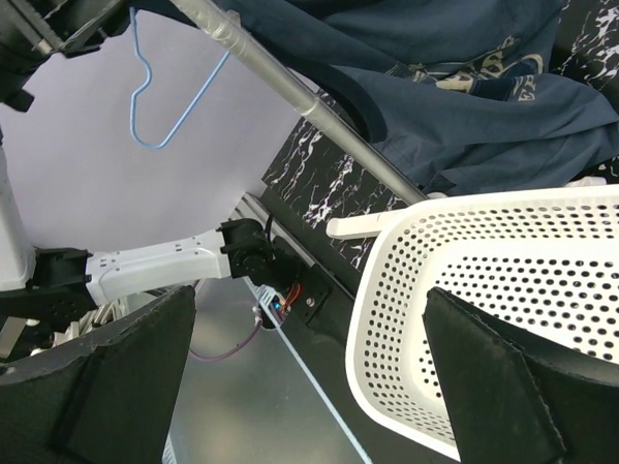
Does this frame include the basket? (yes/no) Yes
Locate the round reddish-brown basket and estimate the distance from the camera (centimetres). No round reddish-brown basket in view
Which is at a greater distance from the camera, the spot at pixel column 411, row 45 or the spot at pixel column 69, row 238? spot at pixel column 69, row 238
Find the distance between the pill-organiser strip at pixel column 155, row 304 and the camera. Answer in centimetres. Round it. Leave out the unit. Not in this picture
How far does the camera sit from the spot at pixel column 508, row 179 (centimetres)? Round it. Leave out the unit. 47
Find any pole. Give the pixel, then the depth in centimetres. column 286, row 89, 35 cm
